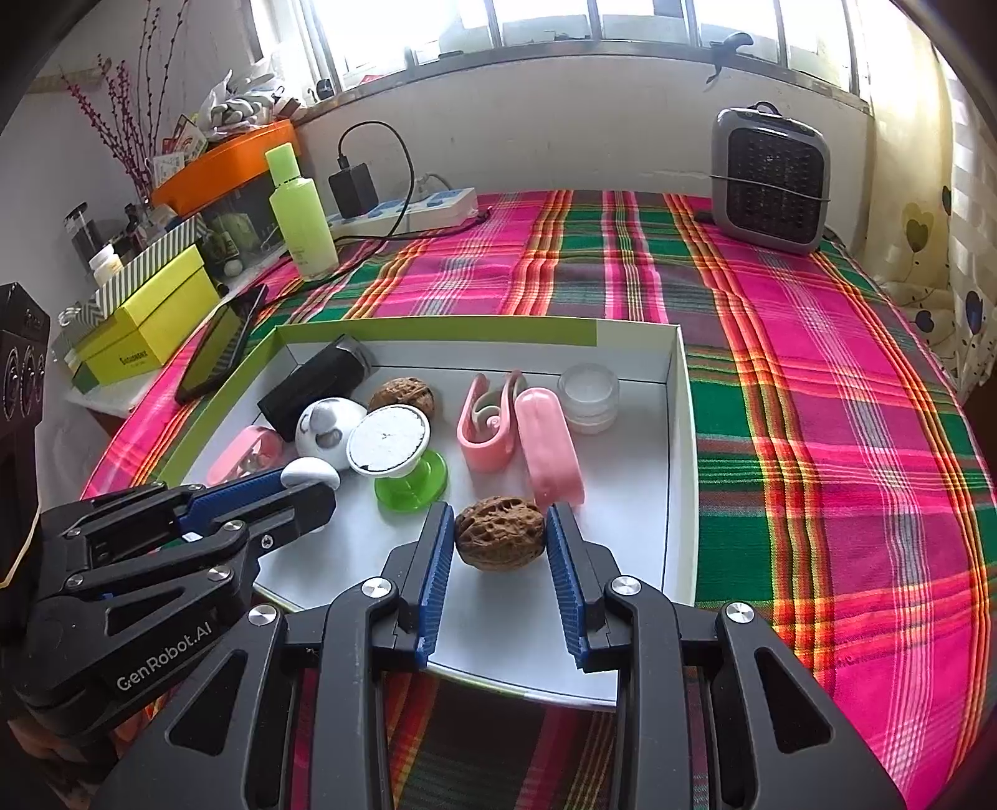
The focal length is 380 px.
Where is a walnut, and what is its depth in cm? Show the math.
Pixel: (500, 533)
Endpoints: (500, 496), (500, 570)
Size in pixels = 570 - 496 = 74 px
True size ≈ 2.4 cm
Depth = focal length × true size / size in pixels = 380 × 2.4 / 74 = 12.3 cm
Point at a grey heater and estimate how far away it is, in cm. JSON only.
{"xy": [770, 161], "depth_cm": 20.7}
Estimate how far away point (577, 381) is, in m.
0.161
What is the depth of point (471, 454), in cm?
15.1
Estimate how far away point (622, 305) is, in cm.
22.6
